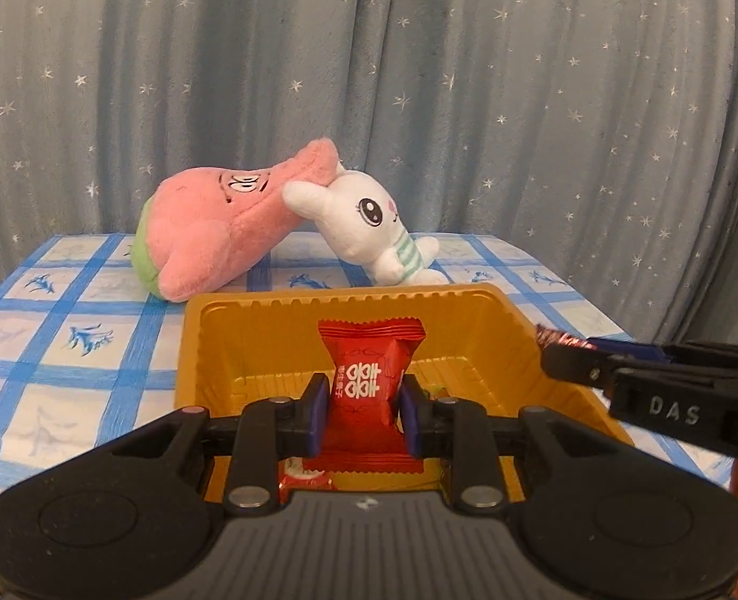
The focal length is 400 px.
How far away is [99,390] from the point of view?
0.262 m

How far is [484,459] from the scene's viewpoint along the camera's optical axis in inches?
2.88

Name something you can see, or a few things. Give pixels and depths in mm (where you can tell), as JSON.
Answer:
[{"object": "blue-checked cloth", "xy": [57, 338], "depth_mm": 297}, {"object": "red wrapped snack", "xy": [300, 478]}, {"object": "red candy packet", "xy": [368, 370], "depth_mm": 143}, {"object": "pink plush", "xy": [221, 226], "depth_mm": 348}, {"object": "white bunny plush", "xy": [370, 232], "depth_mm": 366}, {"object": "orange tray", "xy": [215, 333], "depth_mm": 278}]

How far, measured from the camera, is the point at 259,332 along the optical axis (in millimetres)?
294

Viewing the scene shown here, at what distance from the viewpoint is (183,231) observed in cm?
33.1

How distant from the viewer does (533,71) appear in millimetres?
597

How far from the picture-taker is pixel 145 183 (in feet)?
1.735

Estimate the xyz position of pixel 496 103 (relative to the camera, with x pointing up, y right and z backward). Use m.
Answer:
(0.349, 0.229, -0.623)

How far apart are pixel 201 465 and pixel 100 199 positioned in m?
0.607

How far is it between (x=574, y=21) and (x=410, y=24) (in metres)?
0.341

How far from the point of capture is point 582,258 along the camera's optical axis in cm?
93.2

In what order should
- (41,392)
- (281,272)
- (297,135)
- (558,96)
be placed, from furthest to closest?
(558,96), (297,135), (281,272), (41,392)

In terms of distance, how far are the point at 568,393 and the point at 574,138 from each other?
0.615 m

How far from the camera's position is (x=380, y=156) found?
0.609 metres

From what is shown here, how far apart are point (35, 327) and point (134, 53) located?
1.330 feet

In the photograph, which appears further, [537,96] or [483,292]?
[537,96]

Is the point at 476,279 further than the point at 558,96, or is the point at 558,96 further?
the point at 558,96

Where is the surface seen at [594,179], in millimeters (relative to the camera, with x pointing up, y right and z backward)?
(255, 486, -727)
